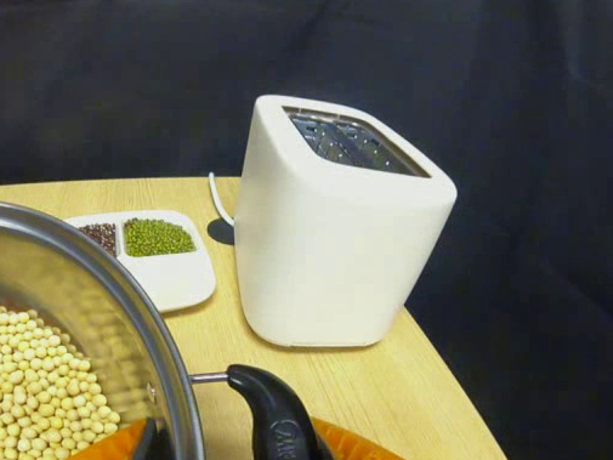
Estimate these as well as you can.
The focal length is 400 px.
What's the range from the camera to the spot at (1,297)? I need it in inches. No need to be exact.

7

Guess how far the spot at (500,152) is from the lens. I need it in inches. No need to be exact.

23

At what distance from the camera does the spot at (398,81) appear? I need it in inches. No need to be exact.

24

Need to know the nearer one: the spot at (433,95) or the spot at (335,438).

spot at (335,438)

Could you figure out which of the spot at (410,79) and the spot at (209,189) is farther away?

spot at (410,79)

I'm wondering how far the spot at (209,189) is from the spot at (1,297). I need it in inches. No need to be exact.

14

Calculate the distance from the spot at (500,152) to the spot at (410,79). I need it in inches. No need to be exact.

8

